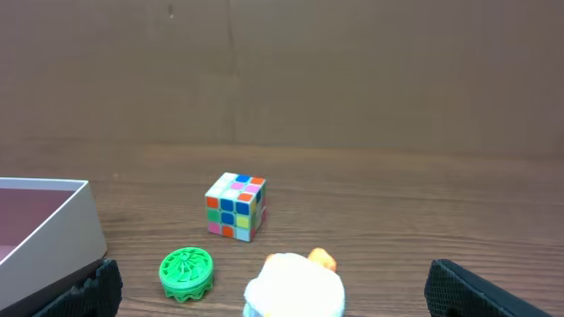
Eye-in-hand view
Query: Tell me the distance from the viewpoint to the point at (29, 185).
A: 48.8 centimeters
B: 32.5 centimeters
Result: B
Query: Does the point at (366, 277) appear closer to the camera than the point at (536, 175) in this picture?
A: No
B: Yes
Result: B
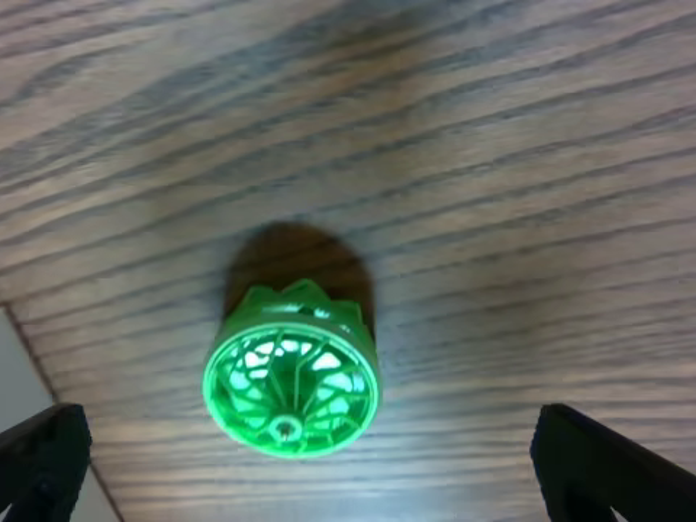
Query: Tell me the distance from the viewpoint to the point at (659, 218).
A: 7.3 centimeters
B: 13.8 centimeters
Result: B
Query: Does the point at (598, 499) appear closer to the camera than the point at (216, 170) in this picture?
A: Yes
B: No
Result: A
